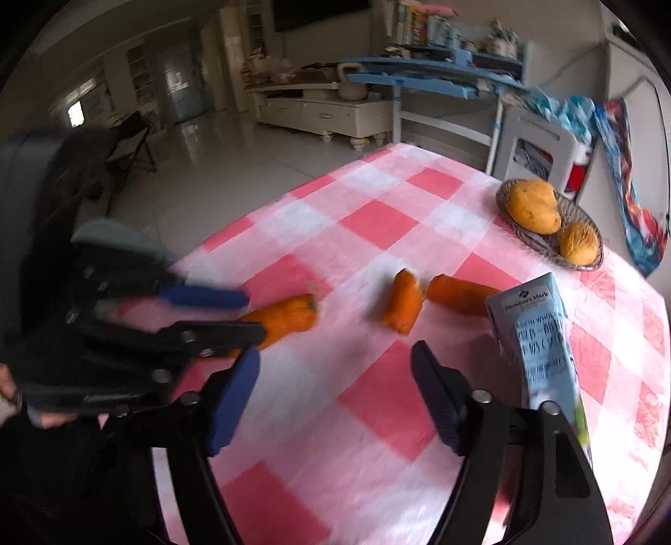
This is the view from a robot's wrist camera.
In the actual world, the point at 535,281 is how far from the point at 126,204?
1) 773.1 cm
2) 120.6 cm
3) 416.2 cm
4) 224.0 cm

4

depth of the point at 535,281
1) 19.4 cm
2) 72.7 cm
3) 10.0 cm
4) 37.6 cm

3

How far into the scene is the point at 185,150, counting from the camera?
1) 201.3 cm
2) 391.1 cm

1

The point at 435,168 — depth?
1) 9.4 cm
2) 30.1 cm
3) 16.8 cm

2

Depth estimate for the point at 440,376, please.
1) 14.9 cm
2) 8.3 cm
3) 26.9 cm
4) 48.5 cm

2

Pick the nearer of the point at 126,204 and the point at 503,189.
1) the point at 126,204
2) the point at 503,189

2

